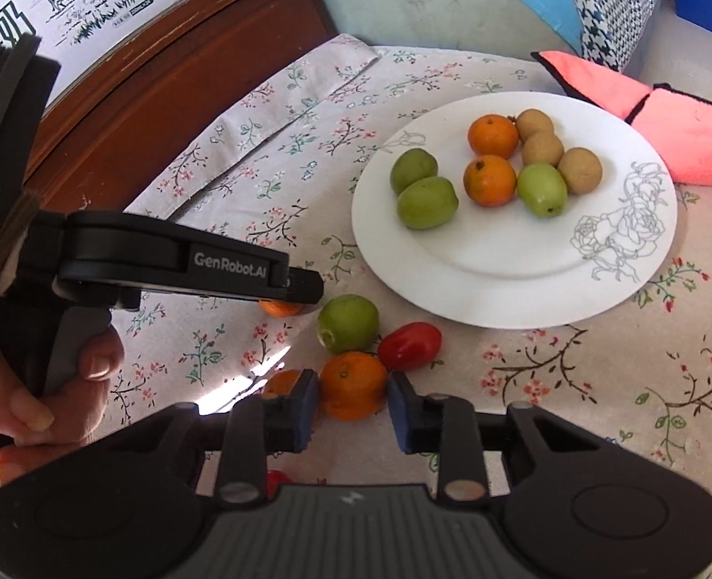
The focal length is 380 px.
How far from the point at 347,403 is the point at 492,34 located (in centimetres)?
38.5

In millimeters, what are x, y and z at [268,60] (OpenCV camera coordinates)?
(-104, -276, 393)

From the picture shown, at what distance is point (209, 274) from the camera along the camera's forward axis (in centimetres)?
11.3

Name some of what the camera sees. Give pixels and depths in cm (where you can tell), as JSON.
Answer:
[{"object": "white plate", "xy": [459, 283], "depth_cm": 18.8}, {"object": "pink towel", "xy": [686, 134]}, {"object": "red tomato", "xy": [409, 346], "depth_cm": 17.3}, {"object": "orange", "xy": [280, 307]}, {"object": "dark wooden headboard", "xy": [161, 98], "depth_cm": 32.3}, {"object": "green fruit", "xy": [347, 323], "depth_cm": 18.3}]

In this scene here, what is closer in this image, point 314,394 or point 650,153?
point 314,394

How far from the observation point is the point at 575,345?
156 millimetres

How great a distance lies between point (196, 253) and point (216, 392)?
5.45 inches

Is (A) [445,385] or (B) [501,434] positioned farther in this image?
(A) [445,385]

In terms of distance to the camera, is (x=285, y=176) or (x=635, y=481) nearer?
(x=635, y=481)

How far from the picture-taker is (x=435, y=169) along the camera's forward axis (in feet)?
0.754

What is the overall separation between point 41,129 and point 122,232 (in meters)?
0.295

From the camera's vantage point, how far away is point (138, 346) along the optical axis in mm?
269

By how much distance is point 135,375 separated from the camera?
0.253 m

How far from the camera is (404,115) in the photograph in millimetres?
316

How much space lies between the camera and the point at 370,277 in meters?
0.222

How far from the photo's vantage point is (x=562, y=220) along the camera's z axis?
0.626 ft

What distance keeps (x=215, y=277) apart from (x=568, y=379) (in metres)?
0.150

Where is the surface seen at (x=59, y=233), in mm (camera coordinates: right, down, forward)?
(-86, -17, 86)
